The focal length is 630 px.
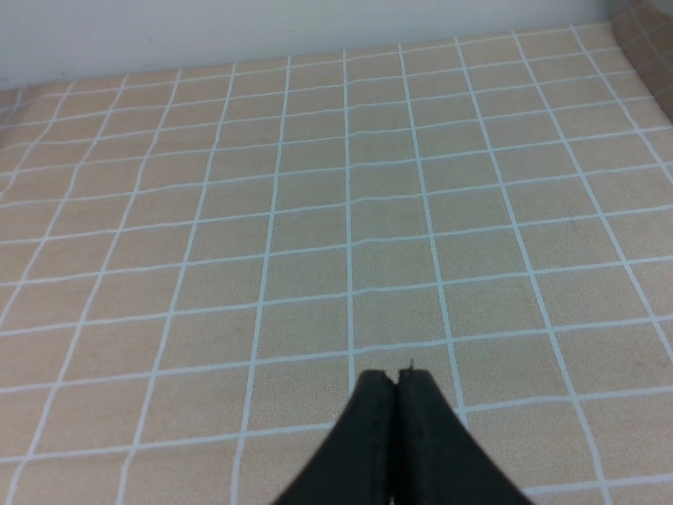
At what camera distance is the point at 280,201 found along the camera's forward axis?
405 mm

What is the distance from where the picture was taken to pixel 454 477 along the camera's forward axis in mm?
78

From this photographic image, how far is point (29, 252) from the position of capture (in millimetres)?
402

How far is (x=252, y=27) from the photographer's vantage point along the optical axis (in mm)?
564

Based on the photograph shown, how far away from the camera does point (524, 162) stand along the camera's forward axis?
0.398m

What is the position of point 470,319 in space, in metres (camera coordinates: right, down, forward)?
(0.066, 0.033, 0.307)

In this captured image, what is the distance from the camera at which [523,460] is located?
24.7cm

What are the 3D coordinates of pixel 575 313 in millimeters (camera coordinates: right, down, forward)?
(116, 29, 299)

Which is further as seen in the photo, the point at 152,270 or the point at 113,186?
the point at 113,186

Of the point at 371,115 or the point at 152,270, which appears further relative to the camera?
the point at 371,115

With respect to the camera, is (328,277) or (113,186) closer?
(328,277)

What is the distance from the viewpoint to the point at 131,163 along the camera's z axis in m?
0.466

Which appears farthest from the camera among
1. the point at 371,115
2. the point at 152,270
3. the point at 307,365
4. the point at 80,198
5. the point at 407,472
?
the point at 371,115

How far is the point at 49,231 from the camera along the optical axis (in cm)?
41.5

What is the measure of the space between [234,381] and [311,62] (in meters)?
0.339

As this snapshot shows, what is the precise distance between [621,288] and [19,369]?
30.2cm

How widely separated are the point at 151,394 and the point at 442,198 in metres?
0.198

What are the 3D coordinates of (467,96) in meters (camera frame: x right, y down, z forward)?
(0.098, -0.118, 0.473)

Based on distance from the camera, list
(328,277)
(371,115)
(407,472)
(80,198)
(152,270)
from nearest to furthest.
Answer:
1. (407,472)
2. (328,277)
3. (152,270)
4. (80,198)
5. (371,115)

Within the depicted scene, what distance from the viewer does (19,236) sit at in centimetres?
41.6

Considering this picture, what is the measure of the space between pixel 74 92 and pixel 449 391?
448 millimetres

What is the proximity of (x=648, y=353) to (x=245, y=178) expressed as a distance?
27.1cm

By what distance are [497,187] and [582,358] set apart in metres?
0.136
